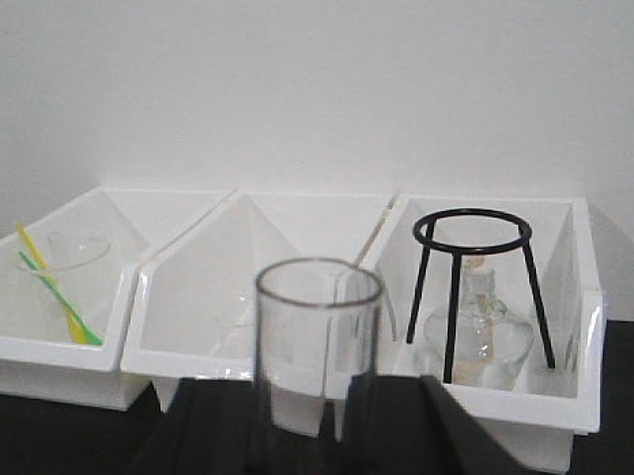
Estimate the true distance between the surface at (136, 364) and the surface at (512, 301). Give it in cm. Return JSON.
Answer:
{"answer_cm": 28.3}
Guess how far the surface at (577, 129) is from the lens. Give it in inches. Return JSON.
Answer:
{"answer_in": 21.5}
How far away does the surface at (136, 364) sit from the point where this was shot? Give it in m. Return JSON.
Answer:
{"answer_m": 0.473}
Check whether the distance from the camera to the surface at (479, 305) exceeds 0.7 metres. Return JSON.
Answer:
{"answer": false}
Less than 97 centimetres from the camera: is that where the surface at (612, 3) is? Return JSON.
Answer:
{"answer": true}
